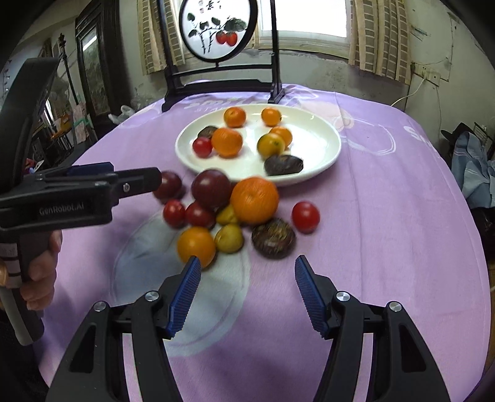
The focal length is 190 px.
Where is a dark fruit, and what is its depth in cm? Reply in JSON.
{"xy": [273, 237], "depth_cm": 16.5}
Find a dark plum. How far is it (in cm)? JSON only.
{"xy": [168, 185], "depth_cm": 21.1}
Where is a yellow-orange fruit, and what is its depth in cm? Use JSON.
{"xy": [195, 245], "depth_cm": 15.4}
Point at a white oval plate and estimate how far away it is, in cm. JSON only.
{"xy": [315, 133], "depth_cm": 30.3}
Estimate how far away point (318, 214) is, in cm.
17.7
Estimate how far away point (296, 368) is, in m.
0.105
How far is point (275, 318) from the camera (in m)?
0.137
